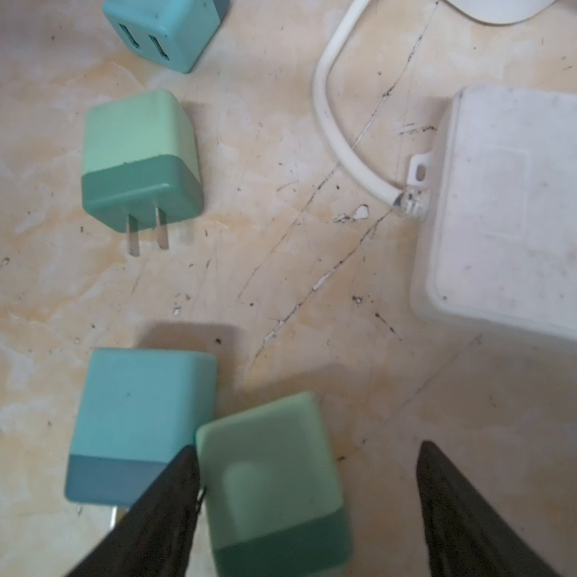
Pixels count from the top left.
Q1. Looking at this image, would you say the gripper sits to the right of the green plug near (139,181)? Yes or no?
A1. Yes.

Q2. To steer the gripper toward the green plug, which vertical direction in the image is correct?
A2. Up.

